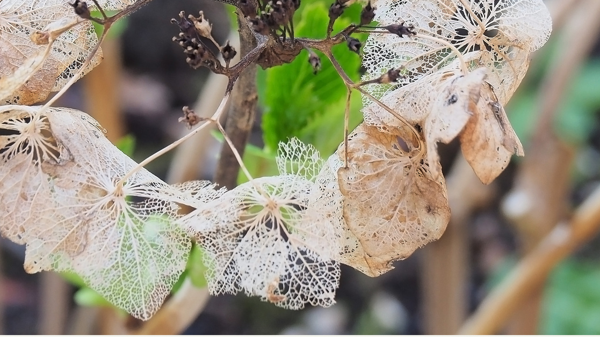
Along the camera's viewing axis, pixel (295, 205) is 197 mm out.
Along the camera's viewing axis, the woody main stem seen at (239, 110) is 209 mm out.
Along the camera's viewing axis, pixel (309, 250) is 192 mm out.
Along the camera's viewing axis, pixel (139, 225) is 195 mm out.
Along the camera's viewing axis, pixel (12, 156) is 193 mm out.
